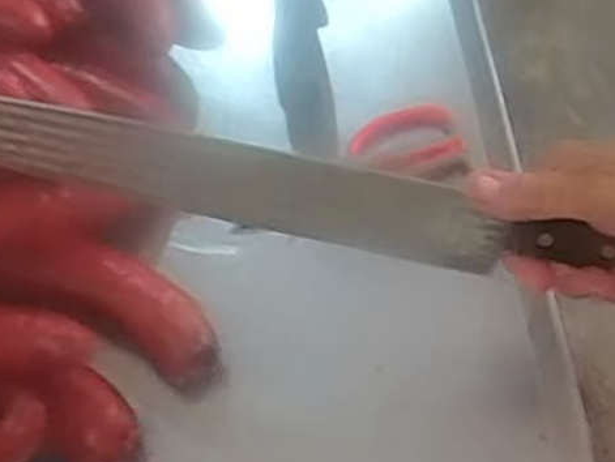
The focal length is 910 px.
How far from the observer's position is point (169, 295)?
0.509 m

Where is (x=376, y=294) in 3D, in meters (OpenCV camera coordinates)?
(0.044, 0.038, 0.567)

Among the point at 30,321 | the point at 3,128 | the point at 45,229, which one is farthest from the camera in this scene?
the point at 45,229

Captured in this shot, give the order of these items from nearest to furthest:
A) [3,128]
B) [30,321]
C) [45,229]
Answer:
[3,128] < [30,321] < [45,229]

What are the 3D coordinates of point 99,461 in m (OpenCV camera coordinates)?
(-0.099, 0.112, 0.480)

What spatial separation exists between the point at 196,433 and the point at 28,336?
106 mm

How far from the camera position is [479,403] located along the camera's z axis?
0.574 meters

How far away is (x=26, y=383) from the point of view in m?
0.490

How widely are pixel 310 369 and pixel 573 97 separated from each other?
58.54 inches

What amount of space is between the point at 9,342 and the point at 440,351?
0.810 feet

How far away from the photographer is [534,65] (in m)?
1.894

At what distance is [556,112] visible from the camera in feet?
6.055

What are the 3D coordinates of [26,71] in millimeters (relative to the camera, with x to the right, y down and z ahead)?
(-160, -94, 550)

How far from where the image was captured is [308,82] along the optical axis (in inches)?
23.82

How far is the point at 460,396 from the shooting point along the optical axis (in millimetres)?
574

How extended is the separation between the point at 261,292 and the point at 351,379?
77mm

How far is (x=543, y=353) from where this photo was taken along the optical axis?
22.61 inches

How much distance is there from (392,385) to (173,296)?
15.1 centimetres

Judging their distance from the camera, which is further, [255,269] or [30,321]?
[255,269]

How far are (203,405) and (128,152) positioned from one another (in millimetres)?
185

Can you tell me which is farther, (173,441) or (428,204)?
(173,441)

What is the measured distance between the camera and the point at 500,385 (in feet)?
1.886

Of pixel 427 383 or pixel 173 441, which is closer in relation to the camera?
pixel 173 441
